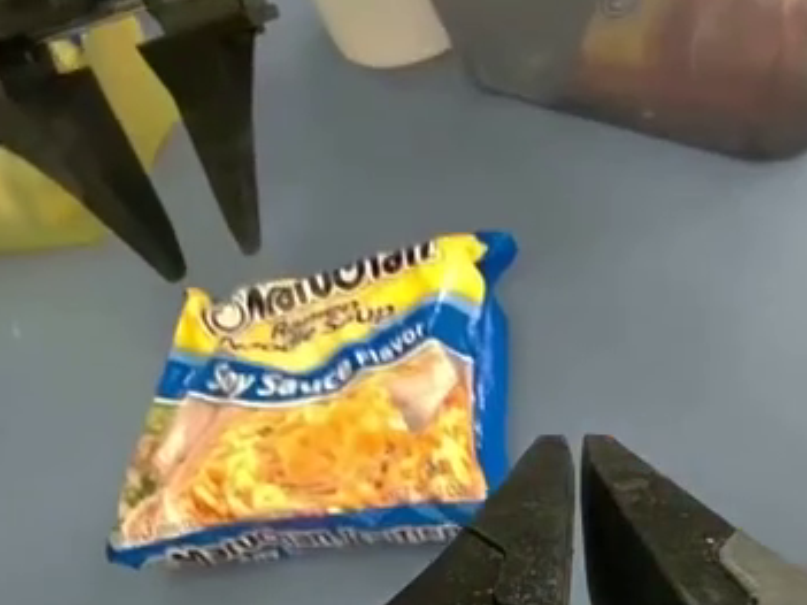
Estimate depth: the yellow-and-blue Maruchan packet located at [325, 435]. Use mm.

I'd estimate 224 mm.

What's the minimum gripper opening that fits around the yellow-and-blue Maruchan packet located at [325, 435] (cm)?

12.4 cm

